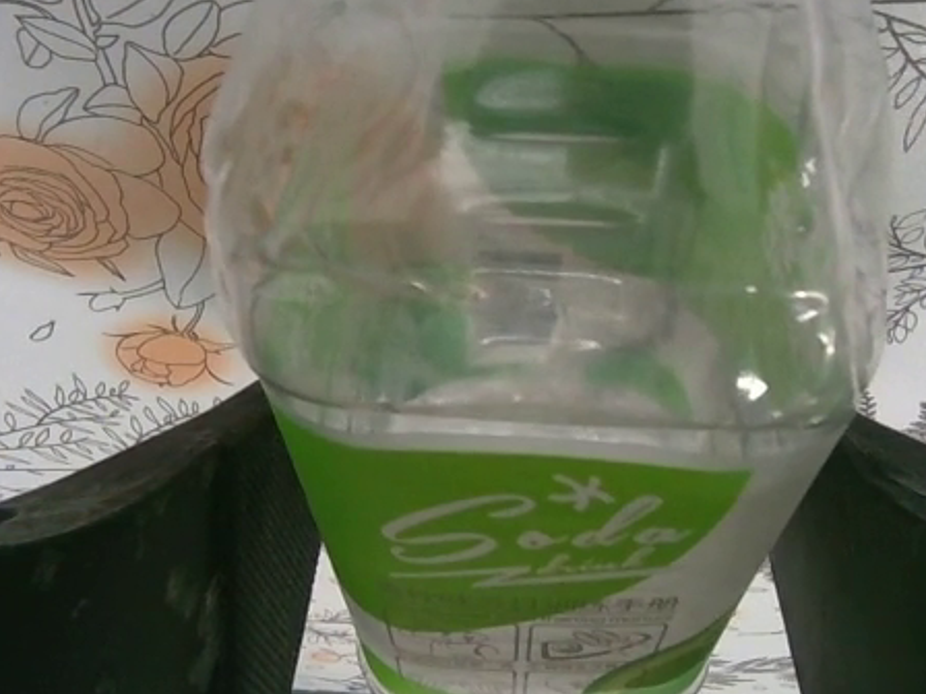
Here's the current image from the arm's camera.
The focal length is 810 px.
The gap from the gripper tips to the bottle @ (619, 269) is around eight centimetres.
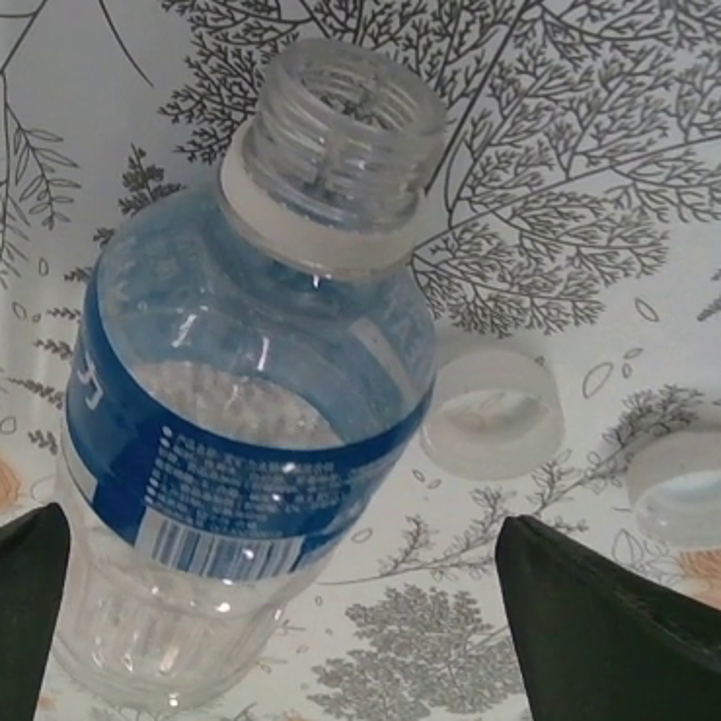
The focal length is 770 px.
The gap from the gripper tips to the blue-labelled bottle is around four centimetres.
